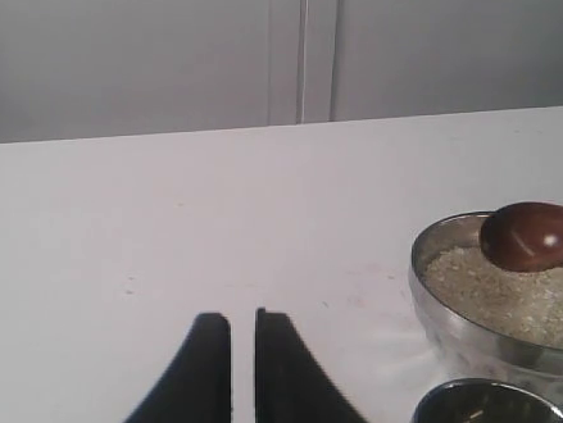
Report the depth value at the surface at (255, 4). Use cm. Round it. 90
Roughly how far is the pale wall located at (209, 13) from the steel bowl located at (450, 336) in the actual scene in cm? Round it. 65
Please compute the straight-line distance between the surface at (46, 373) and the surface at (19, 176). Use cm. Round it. 30
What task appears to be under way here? unclear; possibly handling the reddish-brown object in the bowl
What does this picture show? A black gripper is over a mostly empty pale table, with a shiny bowl of grainy material holding a smooth reddish-brown object at the right and a dark round container below it.
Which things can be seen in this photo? metal bowl, grainy material, reddish-brown rounded object, dark round container, black gripper fingers, pale table, grey wall
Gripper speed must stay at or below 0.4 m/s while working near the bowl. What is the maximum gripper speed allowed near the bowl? 0.4 m/s
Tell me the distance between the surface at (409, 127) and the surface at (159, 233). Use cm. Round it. 36
